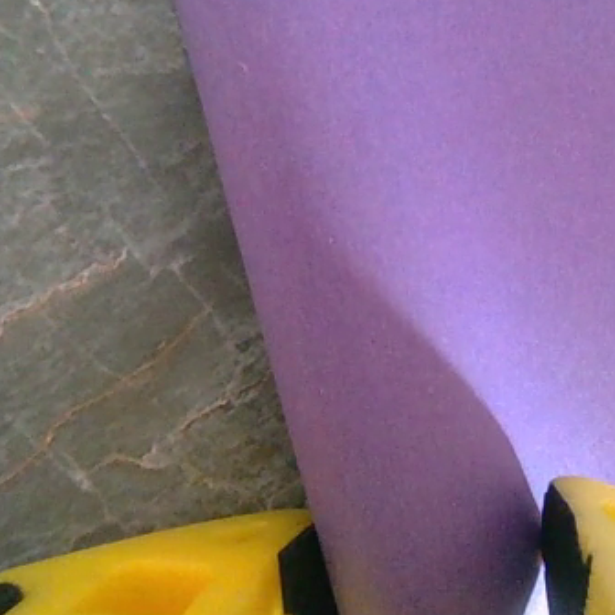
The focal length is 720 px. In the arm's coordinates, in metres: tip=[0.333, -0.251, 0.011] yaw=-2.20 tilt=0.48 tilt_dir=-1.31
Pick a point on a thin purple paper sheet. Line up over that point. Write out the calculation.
Thin purple paper sheet: pixel (509, 50)
Going straight down, the gripper lands at: (414, 519)
Offset right in the picture ≈ 0.013 m
Offset up in the picture ≈ 0.059 m
Picture right, in the arm's axes = (cos(yaw), sin(yaw)) = (cos(-2.20), sin(-2.20)) = (-0.589, -0.808)
Picture up, in the arm's axes = (-sin(yaw), cos(yaw)) = (0.808, -0.589)
Move = offset right × picture right + offset up × picture up = 0.013 × (-0.589, -0.808) + 0.059 × (0.808, -0.589) = (0.040, -0.045) m
Goal = tip + move = (0.333, -0.251) + (0.040, -0.045) = (0.373, -0.296) m
Distance to move = √(0.040² + (-0.045)²) = 0.060 m
Lined up to begin with (within 0.02 m)? 0.060 ≥ 0.02, so no
